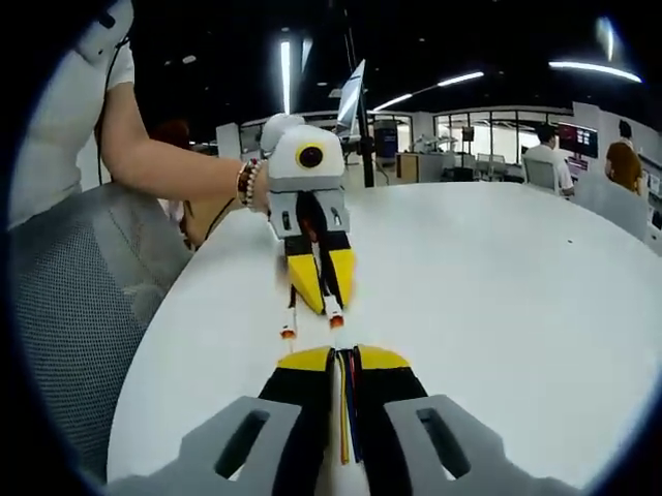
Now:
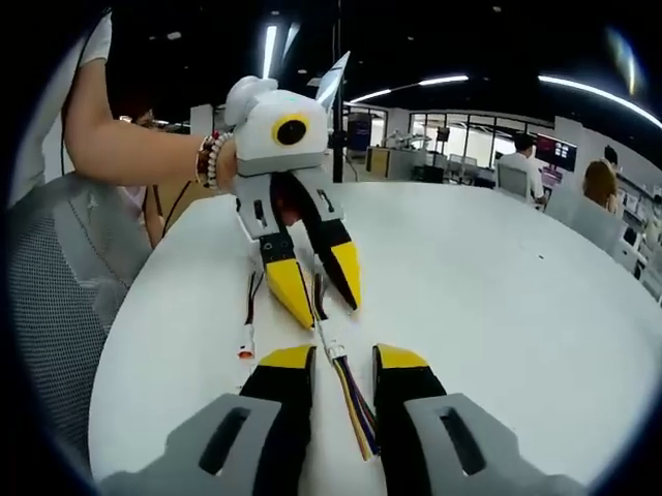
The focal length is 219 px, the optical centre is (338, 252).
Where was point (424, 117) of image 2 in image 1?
[448, 118]
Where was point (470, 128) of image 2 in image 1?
[493, 125]
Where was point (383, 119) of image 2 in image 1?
[408, 124]
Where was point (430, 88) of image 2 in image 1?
[450, 88]
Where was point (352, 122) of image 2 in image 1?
[378, 130]
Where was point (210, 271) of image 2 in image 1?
[249, 267]
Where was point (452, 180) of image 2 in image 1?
[482, 179]
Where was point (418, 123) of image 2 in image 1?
[442, 125]
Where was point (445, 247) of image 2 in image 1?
[467, 237]
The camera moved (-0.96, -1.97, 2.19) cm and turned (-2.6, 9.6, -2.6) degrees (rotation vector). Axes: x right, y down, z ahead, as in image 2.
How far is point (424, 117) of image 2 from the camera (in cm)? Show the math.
In image 1: (448, 118)
Lens distortion: too large to triangulate
Depth ≈ 525.6 cm
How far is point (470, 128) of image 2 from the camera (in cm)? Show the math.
In image 1: (493, 125)
Lens distortion: too large to triangulate
Depth ≈ 446.2 cm
